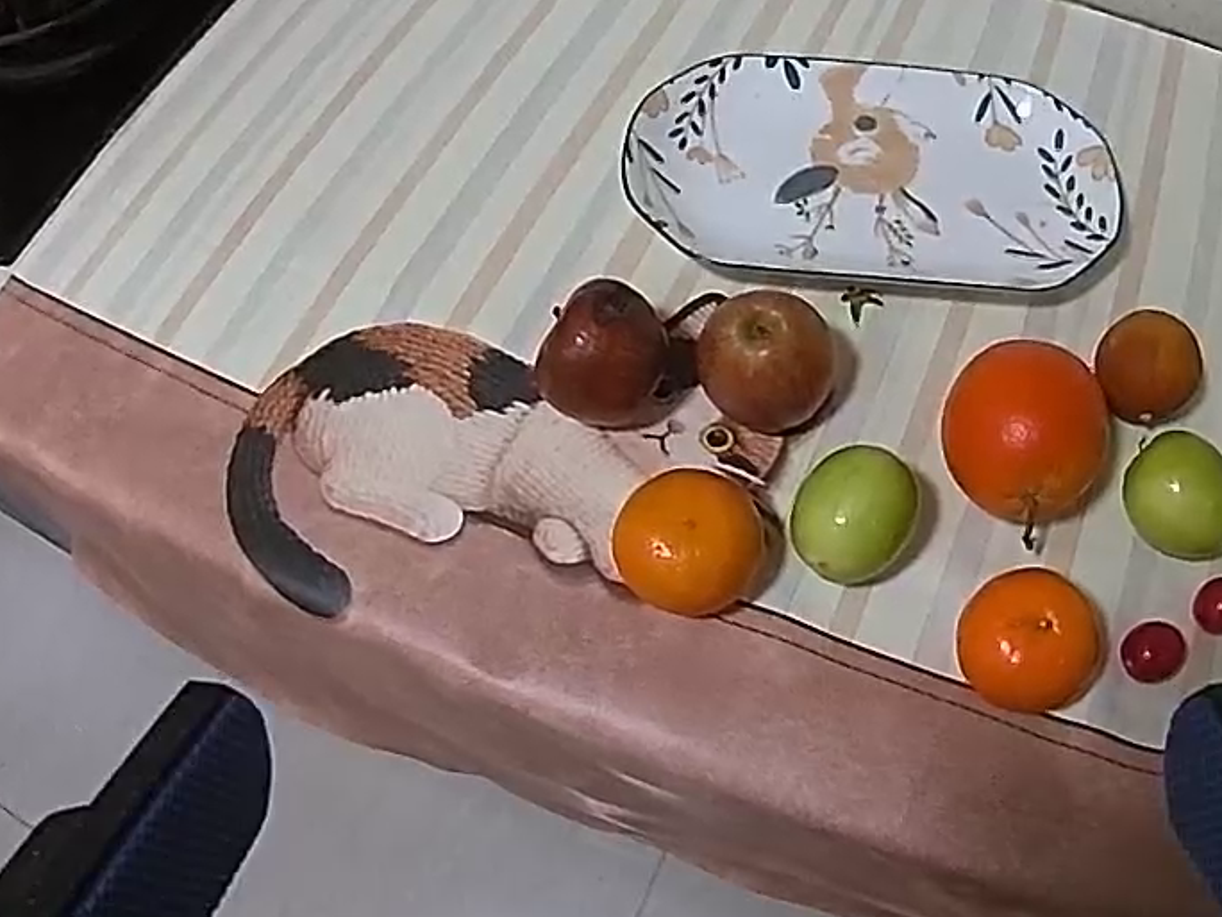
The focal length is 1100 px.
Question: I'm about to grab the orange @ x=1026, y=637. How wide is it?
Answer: 6.1 centimetres.

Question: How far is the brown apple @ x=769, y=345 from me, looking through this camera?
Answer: 48.6 centimetres.

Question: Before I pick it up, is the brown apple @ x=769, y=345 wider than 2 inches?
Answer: Yes.

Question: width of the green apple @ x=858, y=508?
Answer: 5.4 centimetres.

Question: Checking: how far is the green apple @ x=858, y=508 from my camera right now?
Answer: 45.4 centimetres.

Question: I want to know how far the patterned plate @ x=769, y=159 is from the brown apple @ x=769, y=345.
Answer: 16.3 centimetres.

